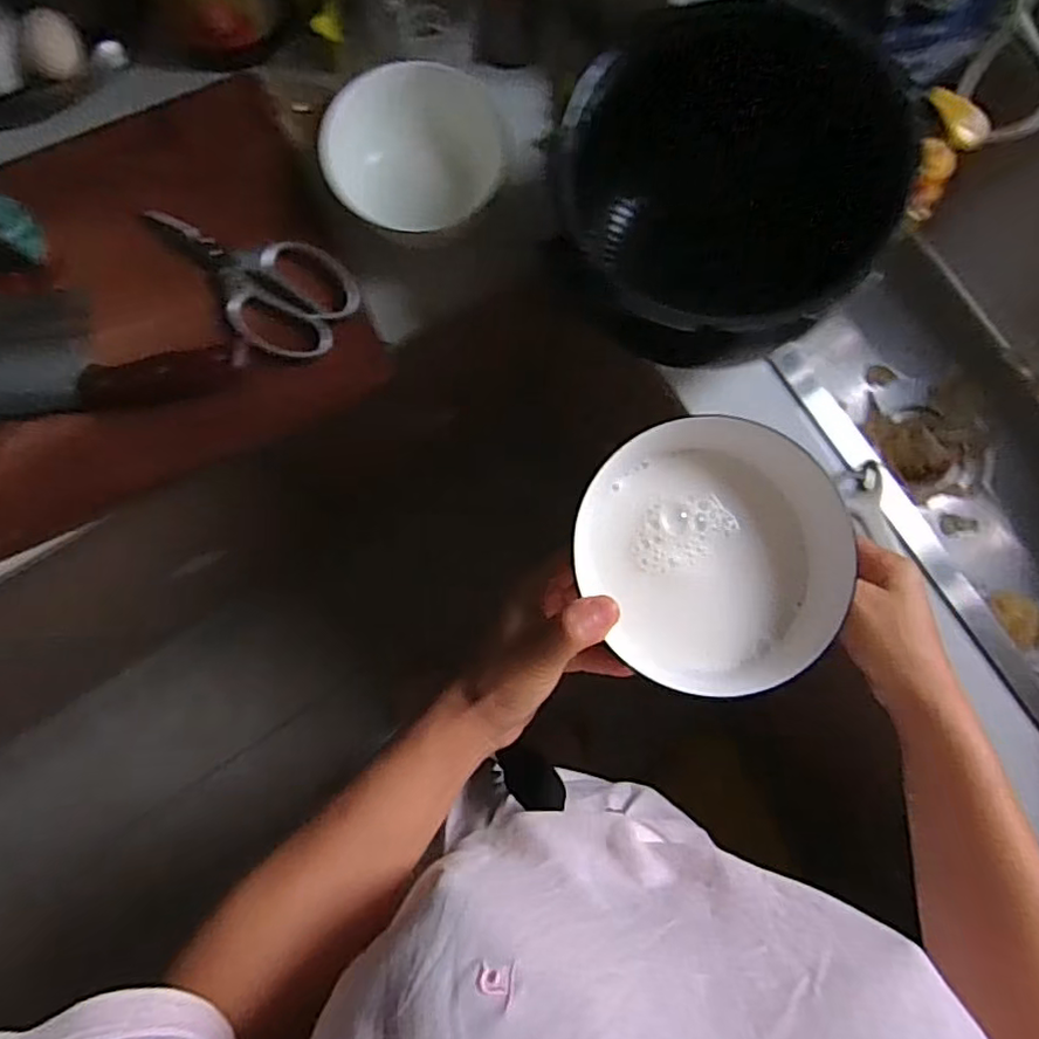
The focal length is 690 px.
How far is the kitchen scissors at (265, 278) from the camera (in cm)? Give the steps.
Edge pixels: (151, 231), (351, 275)
Actual size parallel to the image plane ~ 16.1 cm
Size in pixels = sqrt((351 - 151)**2 + (275 - 231)**2) = 205 px
Depth = focal length * actual size / size in pixels = 690 * 16.1 / 205 = 54.2 cm
